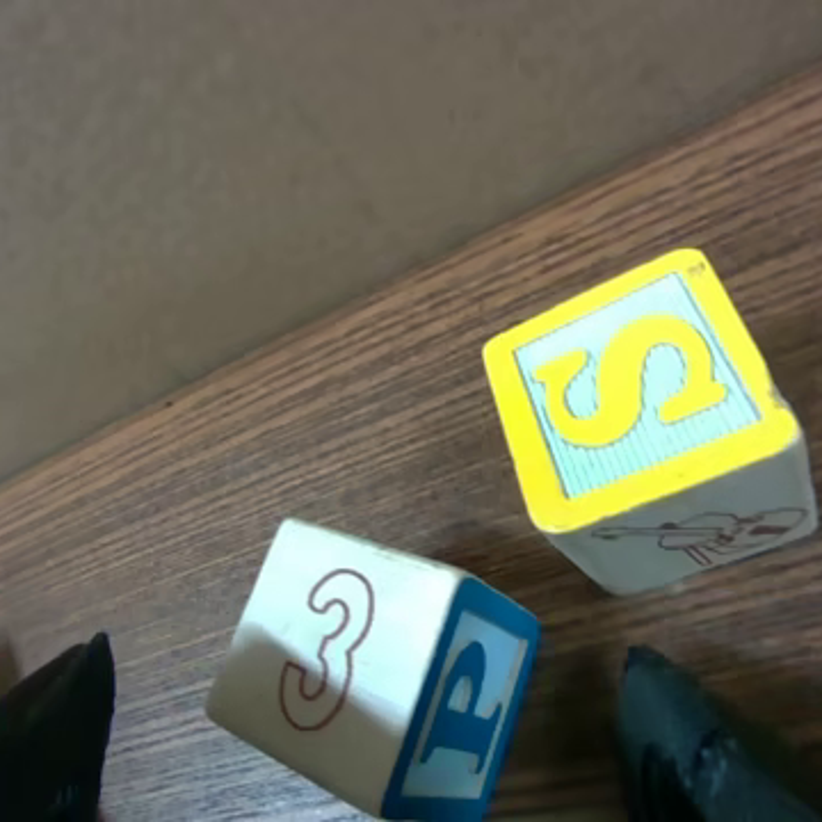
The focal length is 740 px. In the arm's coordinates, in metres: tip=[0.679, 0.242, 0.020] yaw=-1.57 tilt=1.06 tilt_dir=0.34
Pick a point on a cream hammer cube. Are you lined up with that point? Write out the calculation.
Cream hammer cube: pixel (375, 674)
Going straight down, the gripper lands at: (363, 681)
Gap right in the image ≈ 0.005 m
Gap up in the image ≈ -0.001 m
Image right, in the arm's axes = (cos(yaw), sin(yaw)) = (cos(-1.57), sin(-1.57)) = (0.001, -1.000)
Image up, in the arm's axes = (-sin(yaw), cos(yaw)) = (1.000, 0.001)
Move = gap right × image right + gap up × image up = 0.005 × (0.001, -1.000) + (-0.001) × (1.000, 0.001) = (-0.001, -0.005) m
Target = tip + move = (0.679, 0.242) + (-0.001, -0.005) = (0.678, 0.237) m
Length of the move = √((-0.001)² + (-0.005)²) = 0.005 m
Lined up (within 0.02 m)? 0.005 < 0.02, so yes
